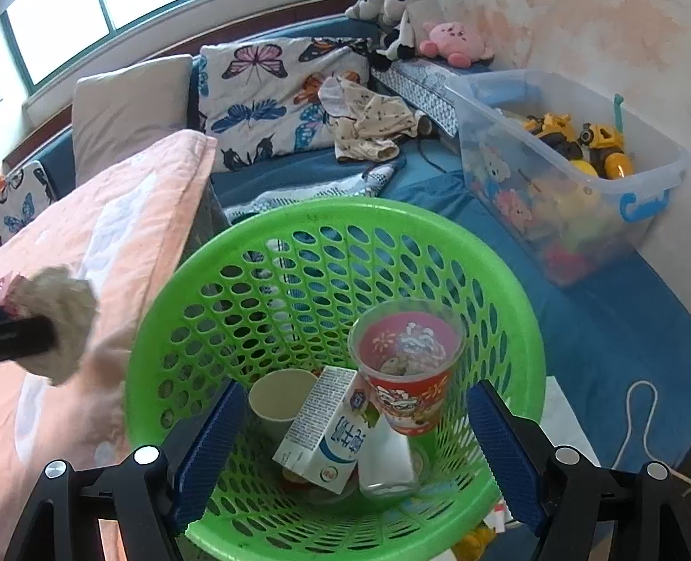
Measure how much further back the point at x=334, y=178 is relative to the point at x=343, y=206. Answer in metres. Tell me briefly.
My estimate is 0.577 m.

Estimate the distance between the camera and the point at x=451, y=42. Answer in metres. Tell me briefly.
That's 0.789 m.

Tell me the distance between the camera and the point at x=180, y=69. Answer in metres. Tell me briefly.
About 0.938 m from the camera.

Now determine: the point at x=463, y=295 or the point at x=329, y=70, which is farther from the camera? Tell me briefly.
the point at x=329, y=70

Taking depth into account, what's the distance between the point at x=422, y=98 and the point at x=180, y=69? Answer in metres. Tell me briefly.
My estimate is 0.814 m.

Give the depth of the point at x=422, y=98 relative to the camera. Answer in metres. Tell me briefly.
It's about 0.871 m away.

